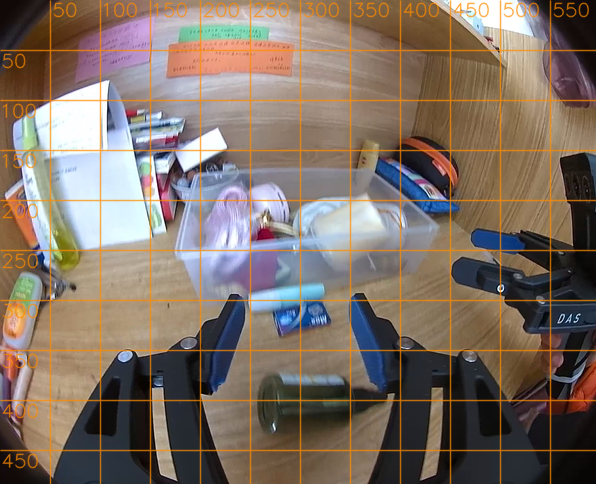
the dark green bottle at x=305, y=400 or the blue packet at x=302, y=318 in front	the dark green bottle
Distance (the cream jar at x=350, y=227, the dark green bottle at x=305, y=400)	0.153 metres
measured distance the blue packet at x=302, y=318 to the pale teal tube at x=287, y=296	0.024 metres
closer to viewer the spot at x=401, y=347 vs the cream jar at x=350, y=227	the spot at x=401, y=347
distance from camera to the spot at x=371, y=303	0.226 metres
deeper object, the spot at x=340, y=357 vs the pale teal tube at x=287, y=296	the pale teal tube at x=287, y=296
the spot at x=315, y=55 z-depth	0.306 metres
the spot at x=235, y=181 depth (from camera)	0.290 metres
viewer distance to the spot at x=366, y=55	0.324 metres
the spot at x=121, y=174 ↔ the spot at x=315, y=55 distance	0.360 metres
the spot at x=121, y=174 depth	0.208 metres
